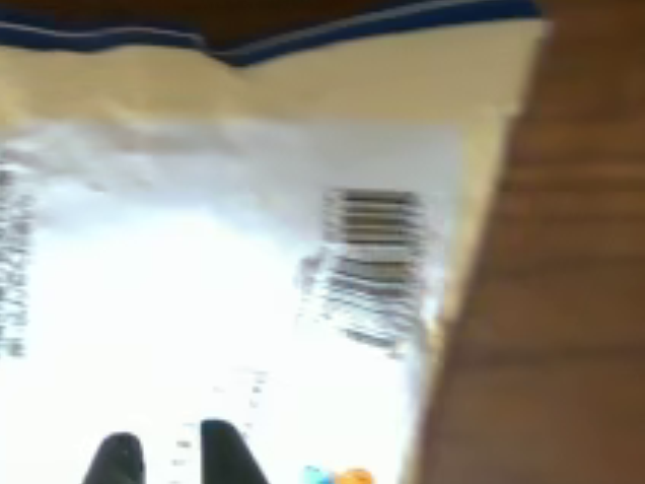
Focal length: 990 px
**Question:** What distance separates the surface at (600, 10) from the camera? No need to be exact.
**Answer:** ~8 inches

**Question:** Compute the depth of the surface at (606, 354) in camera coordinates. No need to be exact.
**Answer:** ~8 inches

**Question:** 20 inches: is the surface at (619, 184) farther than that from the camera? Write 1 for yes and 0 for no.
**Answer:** 0

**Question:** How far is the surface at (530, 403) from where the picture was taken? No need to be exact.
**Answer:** ~8 inches

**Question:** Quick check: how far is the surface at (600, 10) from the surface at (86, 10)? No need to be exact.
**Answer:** ~4 inches

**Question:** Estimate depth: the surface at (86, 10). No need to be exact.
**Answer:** ~8 inches

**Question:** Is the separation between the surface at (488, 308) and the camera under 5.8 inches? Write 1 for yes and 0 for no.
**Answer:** 0

